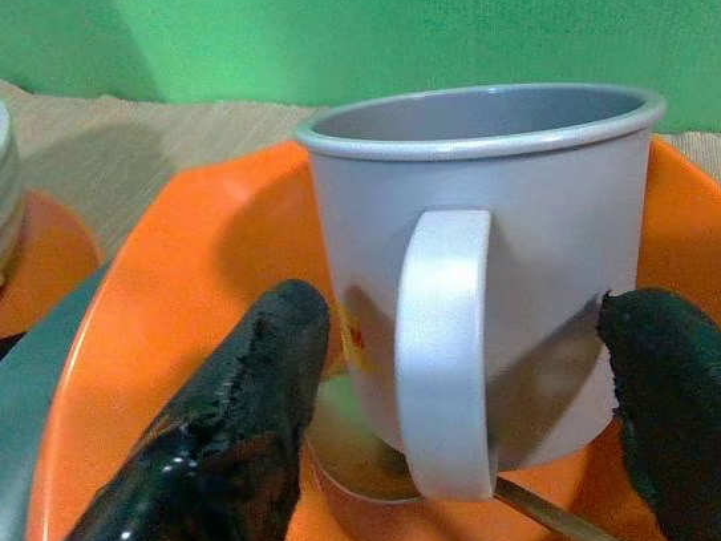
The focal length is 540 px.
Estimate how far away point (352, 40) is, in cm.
25.8
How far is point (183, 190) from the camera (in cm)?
15.9
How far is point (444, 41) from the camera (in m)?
0.25
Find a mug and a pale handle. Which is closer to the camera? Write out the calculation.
Mug: pixel (482, 208), depth ≈ 9.9 cm
Pale handle: pixel (441, 380), depth ≈ 7.6 cm
Compare the depths: 7.6 < 9.9
Closer: pale handle
